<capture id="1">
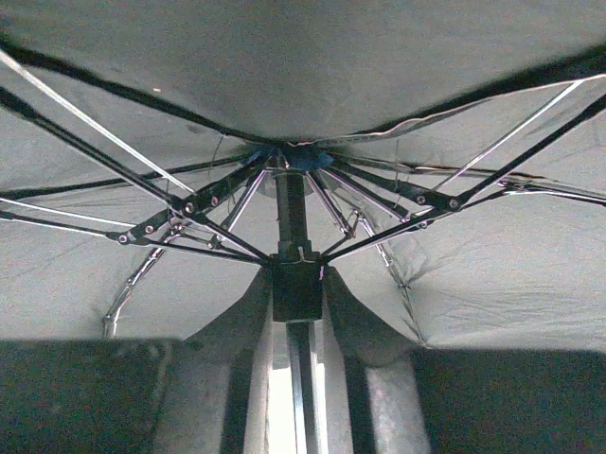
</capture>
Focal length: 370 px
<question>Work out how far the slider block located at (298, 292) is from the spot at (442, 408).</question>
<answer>About 10.4 centimeters.</answer>
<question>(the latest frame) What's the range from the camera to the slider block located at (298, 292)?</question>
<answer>About 13.4 centimeters.</answer>
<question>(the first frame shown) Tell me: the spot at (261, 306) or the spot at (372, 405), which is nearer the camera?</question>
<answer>The spot at (372, 405).</answer>
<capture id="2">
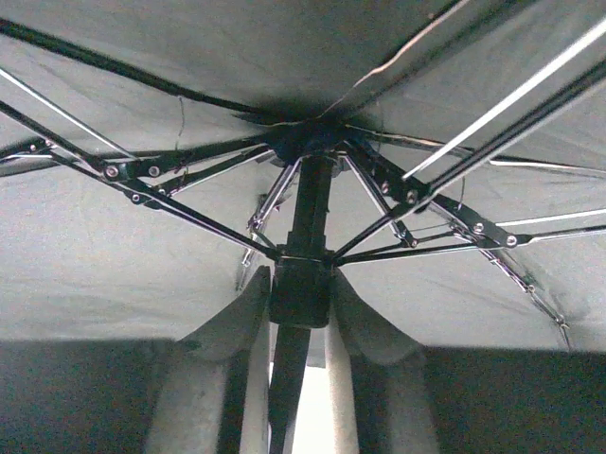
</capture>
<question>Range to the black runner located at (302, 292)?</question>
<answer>About 13.6 centimeters.</answer>
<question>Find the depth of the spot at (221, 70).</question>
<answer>About 16.8 centimeters.</answer>
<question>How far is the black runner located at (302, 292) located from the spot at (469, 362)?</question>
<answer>About 10.5 centimeters.</answer>
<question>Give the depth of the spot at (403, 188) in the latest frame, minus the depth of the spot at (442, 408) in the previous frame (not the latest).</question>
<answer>12.5 centimeters.</answer>
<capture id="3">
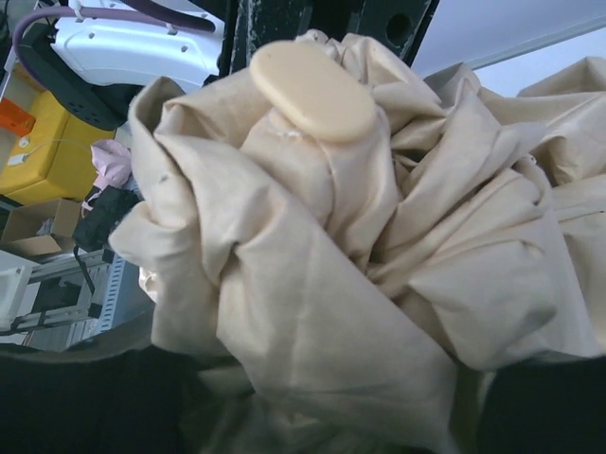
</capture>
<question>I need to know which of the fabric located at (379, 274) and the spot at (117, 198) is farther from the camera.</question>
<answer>The spot at (117, 198).</answer>
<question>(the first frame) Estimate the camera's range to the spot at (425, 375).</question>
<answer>About 3.5 centimeters.</answer>
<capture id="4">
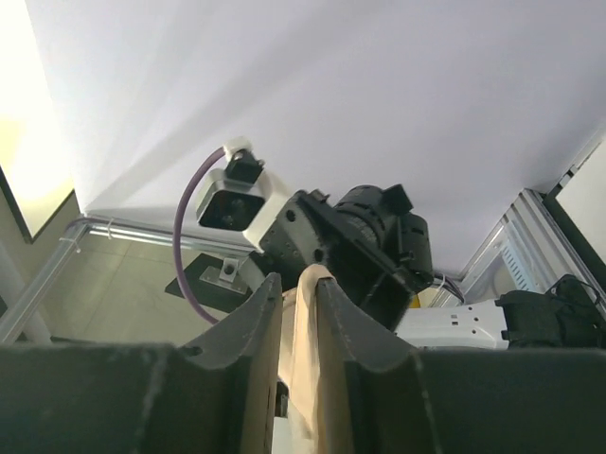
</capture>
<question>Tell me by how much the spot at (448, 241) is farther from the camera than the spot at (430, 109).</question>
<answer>About 21.9 centimeters.</answer>
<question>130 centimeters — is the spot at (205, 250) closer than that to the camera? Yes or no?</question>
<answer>Yes.</answer>
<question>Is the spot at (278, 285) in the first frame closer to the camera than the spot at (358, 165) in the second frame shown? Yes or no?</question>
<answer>Yes.</answer>
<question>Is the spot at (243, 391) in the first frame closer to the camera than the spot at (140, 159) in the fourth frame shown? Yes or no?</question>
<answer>Yes.</answer>
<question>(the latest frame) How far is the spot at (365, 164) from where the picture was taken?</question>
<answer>About 72.4 centimeters.</answer>
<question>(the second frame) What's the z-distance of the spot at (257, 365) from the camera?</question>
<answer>About 8.5 centimeters.</answer>
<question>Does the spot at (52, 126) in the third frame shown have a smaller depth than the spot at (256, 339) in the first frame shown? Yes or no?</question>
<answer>No.</answer>
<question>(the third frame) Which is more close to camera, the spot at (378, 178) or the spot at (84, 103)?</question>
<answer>The spot at (378, 178).</answer>
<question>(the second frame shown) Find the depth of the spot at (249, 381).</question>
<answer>About 7.4 centimeters.</answer>
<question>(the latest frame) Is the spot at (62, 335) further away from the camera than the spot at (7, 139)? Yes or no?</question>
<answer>Yes.</answer>
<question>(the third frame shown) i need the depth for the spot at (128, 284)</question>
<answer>About 77.6 centimeters.</answer>
